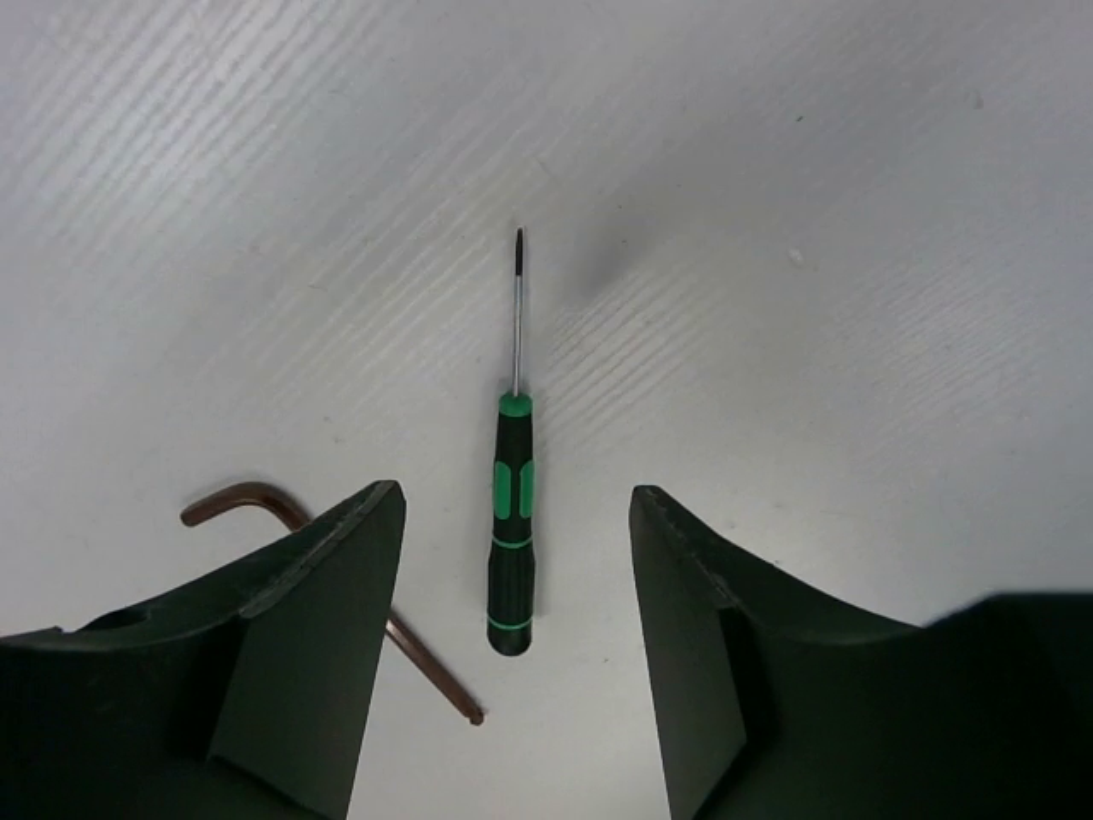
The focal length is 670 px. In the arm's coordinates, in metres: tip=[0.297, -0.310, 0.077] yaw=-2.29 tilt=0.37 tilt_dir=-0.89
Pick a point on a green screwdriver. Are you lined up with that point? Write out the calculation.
Green screwdriver: at (514, 465)
Where the gripper would land: (509, 389)
Error right in the image ~ 0.001 m
Error up in the image ~ -0.022 m
Image right, in the arm's axes = (cos(yaw), sin(yaw)) = (cos(-2.29), sin(-2.29)) = (-0.659, -0.752)
Image up, in the arm's axes = (-sin(yaw), cos(yaw)) = (0.752, -0.659)
Move = error right * image right + error up * image up = 0.001 * (-0.659, -0.752) + (-0.022) * (0.752, -0.659) = (-0.017, 0.014) m
Goal = tip + move = (0.297, -0.310) + (-0.017, 0.014) = (0.280, -0.296) m
Distance to move = sqrt((-0.017)**2 + 0.014**2) = 0.022 m
Lined up (within 0.02 m)? 0.022 >= 0.02, so no
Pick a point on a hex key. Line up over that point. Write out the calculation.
Hex key: at (251, 494)
Where the gripper would land: (509, 389)
Error right in the image ~ -0.085 m
Error up in the image ~ -0.038 m
Image right, in the arm's axes = (cos(yaw), sin(yaw)) = (cos(-2.29), sin(-2.29)) = (-0.659, -0.752)
Image up, in the arm's axes = (-sin(yaw), cos(yaw)) = (0.752, -0.659)
Move = error right * image right + error up * image up = -0.085 * (-0.659, -0.752) + (-0.038) * (0.752, -0.659) = (0.027, 0.089) m
Goal = tip + move = (0.297, -0.310) + (0.027, 0.089) = (0.324, -0.221) m
Distance to move = sqrt(0.027**2 + 0.089**2) = 0.093 m
Lined up before moving (within 0.02 m)? 0.093 >= 0.02, so no
